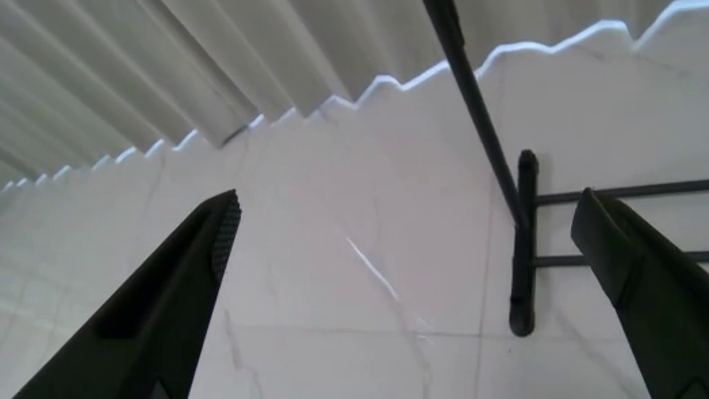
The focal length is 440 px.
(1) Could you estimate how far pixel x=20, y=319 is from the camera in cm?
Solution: approx. 157 centimetres
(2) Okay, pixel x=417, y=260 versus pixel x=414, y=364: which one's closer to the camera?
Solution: pixel x=414, y=364
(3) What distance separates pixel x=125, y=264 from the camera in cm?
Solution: approx. 147 centimetres
